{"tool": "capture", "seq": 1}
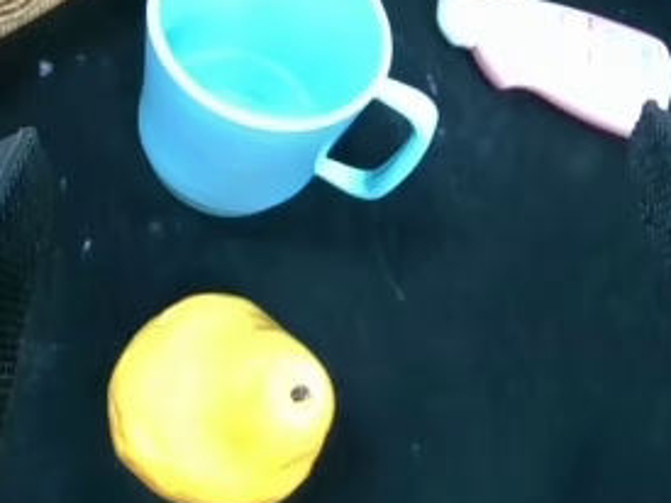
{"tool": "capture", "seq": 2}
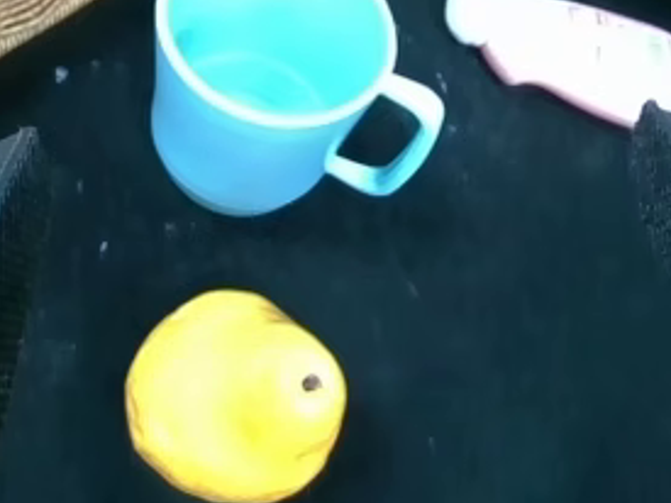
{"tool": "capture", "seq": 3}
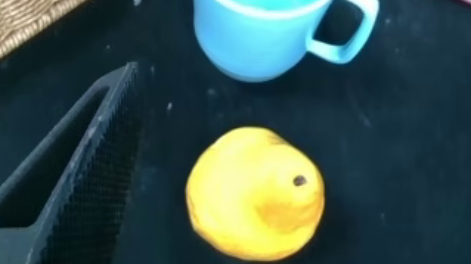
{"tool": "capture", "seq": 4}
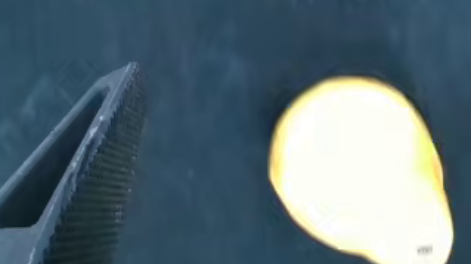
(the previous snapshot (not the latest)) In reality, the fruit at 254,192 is 7.0 cm wide.
